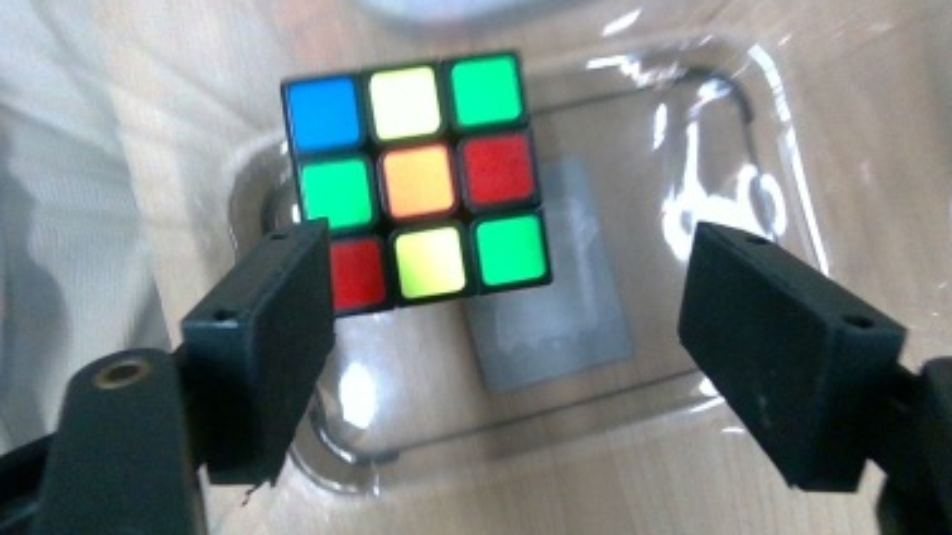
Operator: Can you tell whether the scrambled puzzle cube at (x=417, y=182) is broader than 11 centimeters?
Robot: no
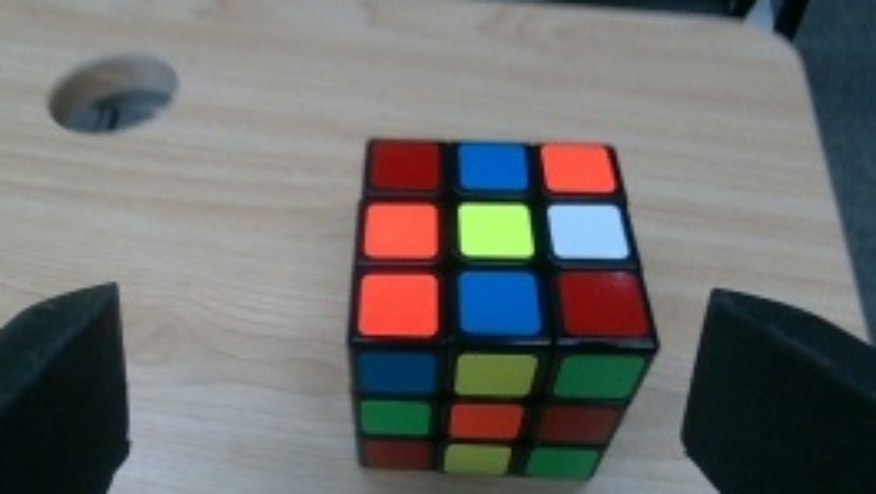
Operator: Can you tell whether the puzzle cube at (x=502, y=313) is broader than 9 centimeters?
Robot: no
